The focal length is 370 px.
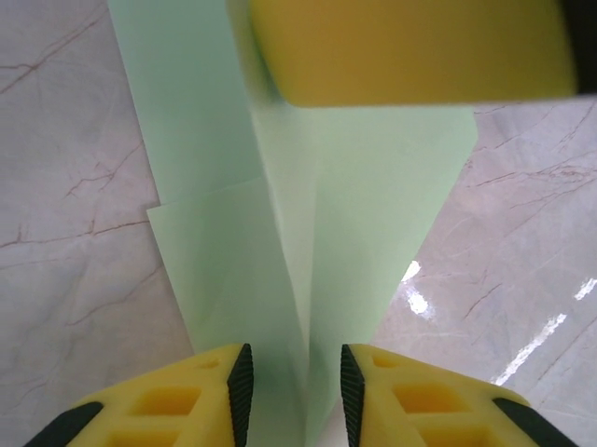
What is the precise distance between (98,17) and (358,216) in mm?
82

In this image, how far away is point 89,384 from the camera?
8.4 cm

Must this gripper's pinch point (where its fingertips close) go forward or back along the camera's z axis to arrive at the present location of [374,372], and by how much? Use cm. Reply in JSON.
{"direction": "back", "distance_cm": 2.0}

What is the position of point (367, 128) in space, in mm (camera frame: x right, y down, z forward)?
(21, -28, 105)

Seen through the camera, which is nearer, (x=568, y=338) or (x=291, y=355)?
(x=291, y=355)

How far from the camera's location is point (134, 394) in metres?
0.066

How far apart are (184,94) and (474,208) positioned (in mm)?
95

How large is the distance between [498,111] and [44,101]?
0.133 m

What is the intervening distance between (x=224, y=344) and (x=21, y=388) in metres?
0.045

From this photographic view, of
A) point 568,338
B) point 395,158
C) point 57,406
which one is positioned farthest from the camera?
point 568,338

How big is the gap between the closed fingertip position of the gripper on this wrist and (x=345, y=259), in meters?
0.030

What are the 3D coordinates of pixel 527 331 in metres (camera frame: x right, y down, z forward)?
(0.081, 0.037, 0.125)

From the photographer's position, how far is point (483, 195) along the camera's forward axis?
121 mm

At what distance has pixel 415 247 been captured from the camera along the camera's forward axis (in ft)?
0.365

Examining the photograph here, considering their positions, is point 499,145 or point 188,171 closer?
point 188,171

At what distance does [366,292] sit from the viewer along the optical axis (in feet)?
0.341

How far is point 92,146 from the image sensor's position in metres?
0.086

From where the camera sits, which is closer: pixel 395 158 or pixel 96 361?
pixel 96 361

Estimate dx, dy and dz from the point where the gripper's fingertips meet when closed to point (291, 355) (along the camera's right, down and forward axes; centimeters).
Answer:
(-0.1, -0.1, 0.2)

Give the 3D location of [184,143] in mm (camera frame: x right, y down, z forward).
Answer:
(-26, -19, 88)

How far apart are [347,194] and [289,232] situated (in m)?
0.020

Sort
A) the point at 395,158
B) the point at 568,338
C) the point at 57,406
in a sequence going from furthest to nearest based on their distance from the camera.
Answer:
the point at 568,338 > the point at 395,158 > the point at 57,406

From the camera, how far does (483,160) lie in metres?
0.121

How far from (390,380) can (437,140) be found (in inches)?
2.97

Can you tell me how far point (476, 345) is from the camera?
118mm

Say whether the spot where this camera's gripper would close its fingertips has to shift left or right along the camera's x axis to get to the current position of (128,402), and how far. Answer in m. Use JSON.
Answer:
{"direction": "left", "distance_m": 0.029}

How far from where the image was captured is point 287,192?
0.096 metres
